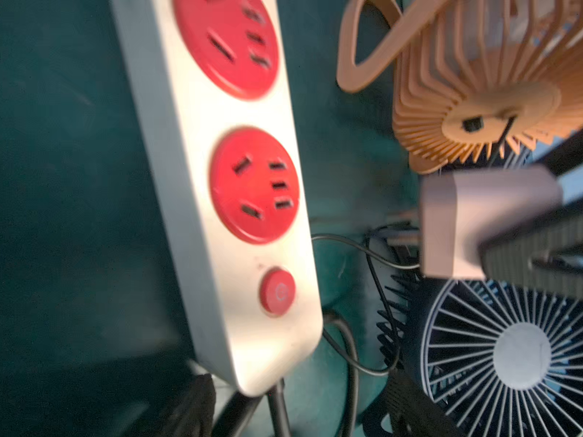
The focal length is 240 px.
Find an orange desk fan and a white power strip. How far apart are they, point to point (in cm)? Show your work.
Orange desk fan: at (523, 67), depth ≈ 12.0 cm
White power strip: at (243, 258), depth ≈ 7.2 cm
Gap in the image plane ≈ 14.9 cm
Depth gap = 12.0 - 7.2 = 4.8 cm
Straight-line distance = √(gap in the image plane² + depth gap²) = √(14.9² + 4.8²) = 15.7 cm
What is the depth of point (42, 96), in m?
0.063
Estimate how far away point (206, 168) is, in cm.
6.5
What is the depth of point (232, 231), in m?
0.068
